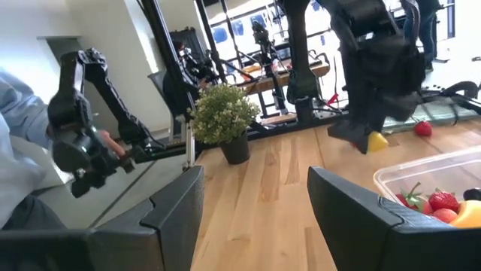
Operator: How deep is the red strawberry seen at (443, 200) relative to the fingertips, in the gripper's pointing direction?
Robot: 6.8 in
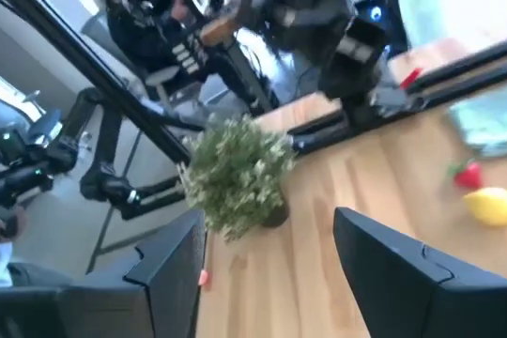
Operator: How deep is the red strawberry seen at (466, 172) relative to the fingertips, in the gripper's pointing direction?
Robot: 11.5 in
